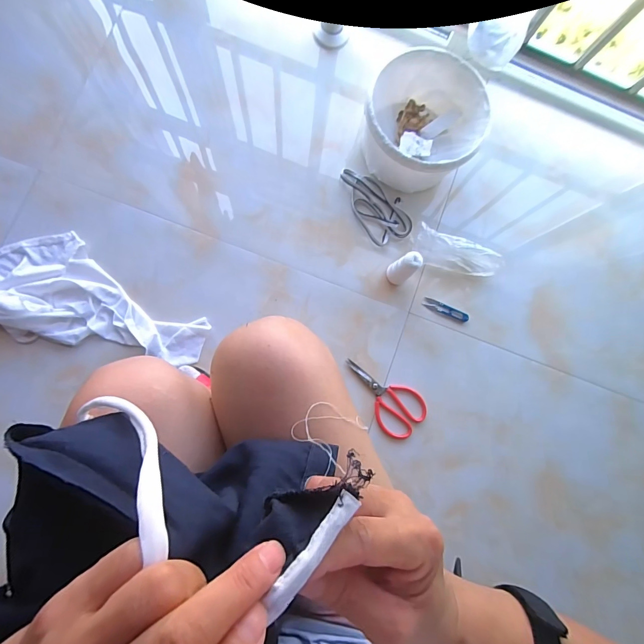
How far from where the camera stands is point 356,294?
2.464ft

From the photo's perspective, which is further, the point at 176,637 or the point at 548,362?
the point at 548,362

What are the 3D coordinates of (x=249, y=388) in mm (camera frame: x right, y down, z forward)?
(-60, 55, 303)

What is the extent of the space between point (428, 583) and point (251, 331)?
22.1 centimetres

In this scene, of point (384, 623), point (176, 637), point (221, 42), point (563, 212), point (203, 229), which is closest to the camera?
point (176, 637)

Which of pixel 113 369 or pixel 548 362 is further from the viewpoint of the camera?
pixel 548 362

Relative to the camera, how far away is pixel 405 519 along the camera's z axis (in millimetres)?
192

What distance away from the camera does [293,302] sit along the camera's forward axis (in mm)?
732

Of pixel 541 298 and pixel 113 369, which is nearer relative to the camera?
pixel 113 369

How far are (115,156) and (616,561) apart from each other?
131.1cm

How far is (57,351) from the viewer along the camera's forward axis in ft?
2.260

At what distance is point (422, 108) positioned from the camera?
777 millimetres

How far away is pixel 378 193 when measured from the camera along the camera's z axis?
77.4 cm

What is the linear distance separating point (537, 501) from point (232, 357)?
73.5 cm

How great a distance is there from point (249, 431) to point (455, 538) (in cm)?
62.0

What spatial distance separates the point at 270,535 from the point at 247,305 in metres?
0.593

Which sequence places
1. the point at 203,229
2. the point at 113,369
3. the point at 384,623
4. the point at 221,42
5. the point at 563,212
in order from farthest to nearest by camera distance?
the point at 563,212 > the point at 221,42 > the point at 203,229 > the point at 113,369 > the point at 384,623

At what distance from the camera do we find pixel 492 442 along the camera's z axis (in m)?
0.748

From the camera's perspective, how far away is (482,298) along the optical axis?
0.779m

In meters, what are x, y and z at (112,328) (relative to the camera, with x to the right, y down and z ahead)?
(-0.399, 0.012, 0.699)

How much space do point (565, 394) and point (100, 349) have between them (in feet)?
3.059

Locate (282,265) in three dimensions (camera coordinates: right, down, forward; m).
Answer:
(-0.080, -0.113, 0.738)

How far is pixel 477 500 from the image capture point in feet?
2.401
